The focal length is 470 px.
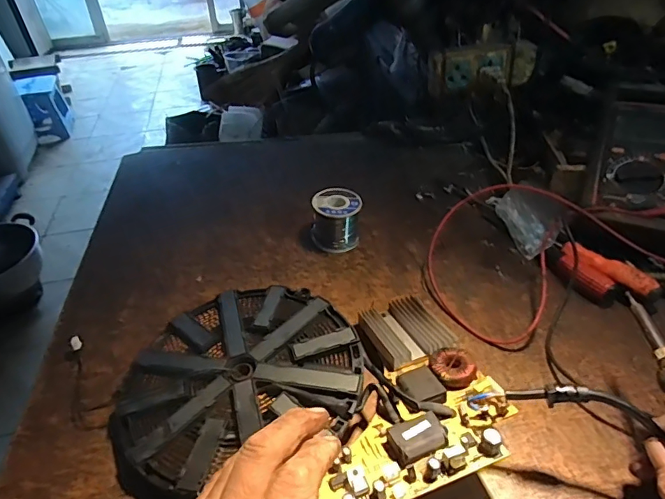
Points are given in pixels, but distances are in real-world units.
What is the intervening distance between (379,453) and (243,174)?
0.442 meters

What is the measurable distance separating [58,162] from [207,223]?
2307mm

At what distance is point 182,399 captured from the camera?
0.350 metres

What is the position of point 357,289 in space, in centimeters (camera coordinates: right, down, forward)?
(2.5, 4.0, 47.2)

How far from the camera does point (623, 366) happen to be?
40.8 centimetres

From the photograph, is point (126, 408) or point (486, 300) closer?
point (126, 408)

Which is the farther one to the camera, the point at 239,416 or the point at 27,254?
the point at 27,254

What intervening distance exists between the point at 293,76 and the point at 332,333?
198.3 centimetres

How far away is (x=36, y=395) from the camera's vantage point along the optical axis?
0.373 metres

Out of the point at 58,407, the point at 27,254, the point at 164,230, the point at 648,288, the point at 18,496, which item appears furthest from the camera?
the point at 27,254

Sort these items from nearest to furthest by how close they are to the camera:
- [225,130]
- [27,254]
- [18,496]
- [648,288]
[18,496] → [648,288] → [27,254] → [225,130]

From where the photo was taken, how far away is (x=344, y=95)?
1.683m

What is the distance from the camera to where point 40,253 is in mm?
1605

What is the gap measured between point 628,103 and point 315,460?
1.850 ft

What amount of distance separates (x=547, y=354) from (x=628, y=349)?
2.97 inches

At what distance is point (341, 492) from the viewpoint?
29.1 centimetres

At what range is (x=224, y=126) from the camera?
2.058 m

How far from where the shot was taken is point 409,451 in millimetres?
301

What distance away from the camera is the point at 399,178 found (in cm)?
63.4

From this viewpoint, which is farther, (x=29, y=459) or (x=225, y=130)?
(x=225, y=130)

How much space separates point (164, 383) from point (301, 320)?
0.118 meters

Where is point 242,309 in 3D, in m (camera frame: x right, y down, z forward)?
(-0.079, 0.052, 0.412)

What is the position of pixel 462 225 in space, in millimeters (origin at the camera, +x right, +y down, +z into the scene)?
(152, -28, 553)
